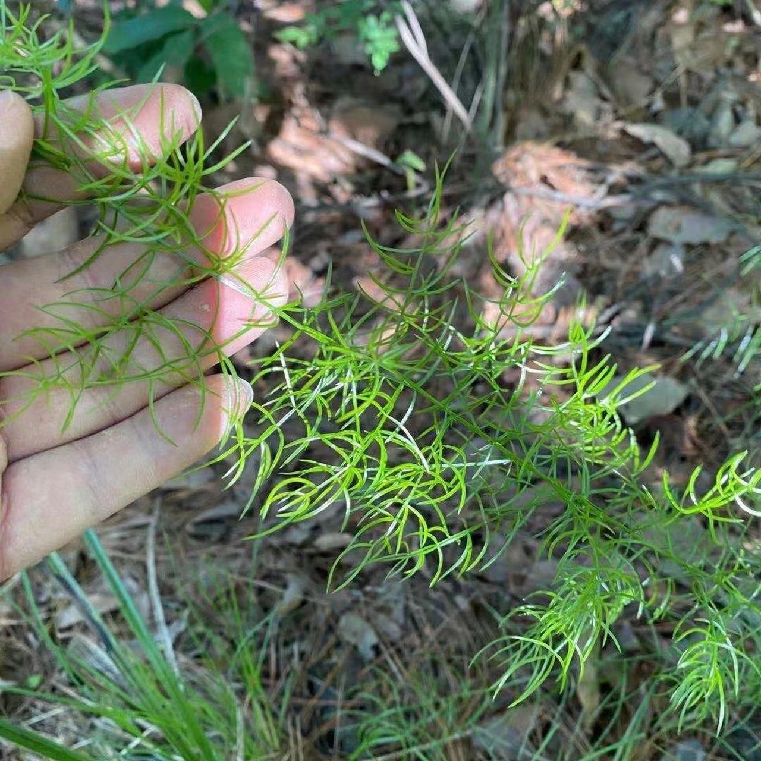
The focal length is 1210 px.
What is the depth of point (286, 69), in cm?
91.3
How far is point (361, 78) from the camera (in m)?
0.91
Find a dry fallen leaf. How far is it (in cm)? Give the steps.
Position in the image: (663, 141)
Edge pixels: (625, 124), (689, 157)
Apparent size = √((689 - 625)² + (157 - 124)²) = 72 px
Physical size ≈ 5.0 cm
Depth = focal length · physical size / apparent size = 1210 · 5.0 / 72 = 84.0 cm
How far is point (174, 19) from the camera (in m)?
0.72
